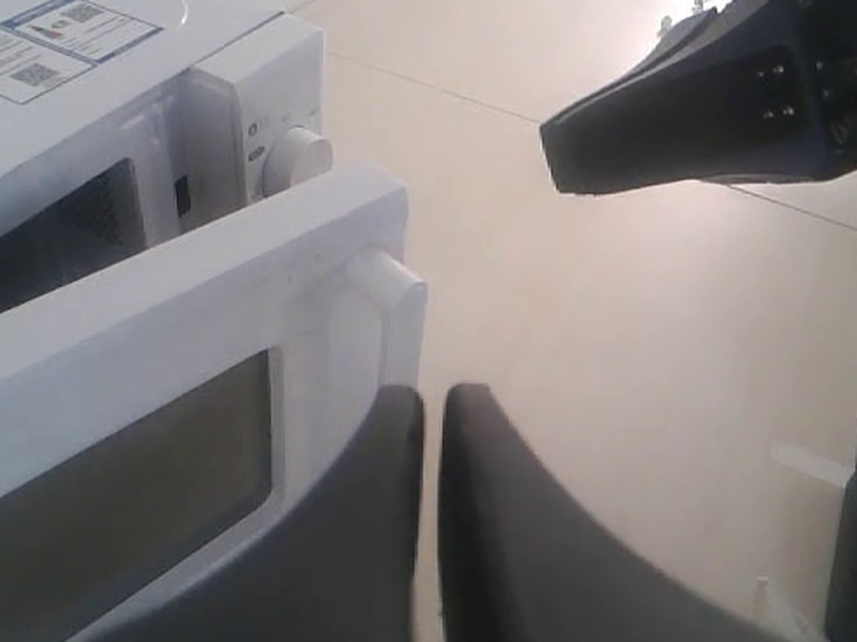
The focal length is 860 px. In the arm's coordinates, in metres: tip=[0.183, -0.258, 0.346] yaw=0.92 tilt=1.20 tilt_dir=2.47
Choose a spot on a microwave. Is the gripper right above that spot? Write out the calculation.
Microwave: pixel (154, 312)
Where the gripper would land: below the picture
Offset right in the picture ≈ -0.094 m
Offset up in the picture ≈ 0.140 m
Picture right, in the arm's axes = (cos(yaw), sin(yaw)) = (cos(0.92), sin(0.92)) = (0.606, 0.796)
Picture up, in the arm's axes = (-sin(yaw), cos(yaw)) = (-0.796, 0.606)
Move = offset right * picture right + offset up * picture up = -0.094 * (0.606, 0.796) + 0.140 * (-0.796, 0.606) = (-0.168, 0.010) m
New position = tip + move = (0.183, -0.258) + (-0.168, 0.010) = (0.015, -0.248) m
Length of the move = sqrt((-0.168)^2 + 0.010^2) = 0.168 m
Lined up (within 0.02 m)? 0.168 >= 0.02, so no
